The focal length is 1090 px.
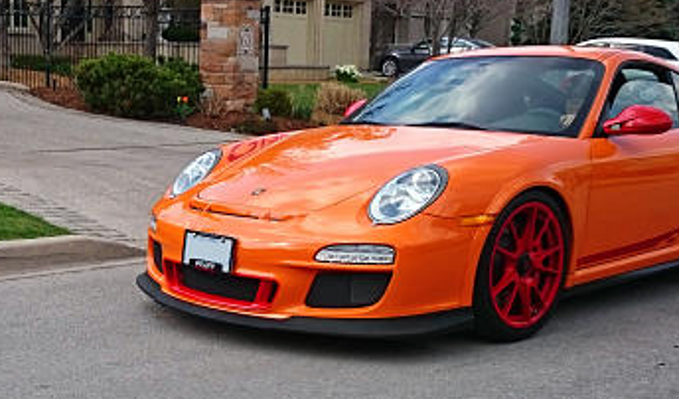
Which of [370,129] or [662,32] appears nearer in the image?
[370,129]

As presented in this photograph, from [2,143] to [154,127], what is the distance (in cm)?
286

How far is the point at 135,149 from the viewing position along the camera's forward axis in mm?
12438

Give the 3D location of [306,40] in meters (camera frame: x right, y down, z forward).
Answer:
(-1.04, -5.05, 34.54)

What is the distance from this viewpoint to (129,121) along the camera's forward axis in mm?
14958

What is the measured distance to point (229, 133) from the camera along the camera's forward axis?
1482 centimetres

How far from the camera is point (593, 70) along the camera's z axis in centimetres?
643

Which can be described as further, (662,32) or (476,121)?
(662,32)

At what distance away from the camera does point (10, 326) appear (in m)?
5.52

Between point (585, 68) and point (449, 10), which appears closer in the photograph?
point (585, 68)

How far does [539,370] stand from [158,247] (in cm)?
203

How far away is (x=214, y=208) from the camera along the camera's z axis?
5.46 metres

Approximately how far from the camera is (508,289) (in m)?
5.49

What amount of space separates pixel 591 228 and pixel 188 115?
10345 mm

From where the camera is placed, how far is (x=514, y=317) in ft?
18.2

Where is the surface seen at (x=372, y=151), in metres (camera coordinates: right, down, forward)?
(0.17, -0.26, 5.78)

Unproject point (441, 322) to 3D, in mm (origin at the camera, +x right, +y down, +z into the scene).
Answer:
(468, 571, 5097)

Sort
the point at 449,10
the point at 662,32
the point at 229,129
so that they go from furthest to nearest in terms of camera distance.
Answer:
the point at 662,32, the point at 449,10, the point at 229,129

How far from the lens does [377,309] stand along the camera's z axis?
5.01 meters

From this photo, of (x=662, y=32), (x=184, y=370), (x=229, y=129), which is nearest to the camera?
(x=184, y=370)

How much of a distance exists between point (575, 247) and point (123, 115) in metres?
10.6

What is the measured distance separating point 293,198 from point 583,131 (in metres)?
1.74

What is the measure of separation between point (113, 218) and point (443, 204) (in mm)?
3992
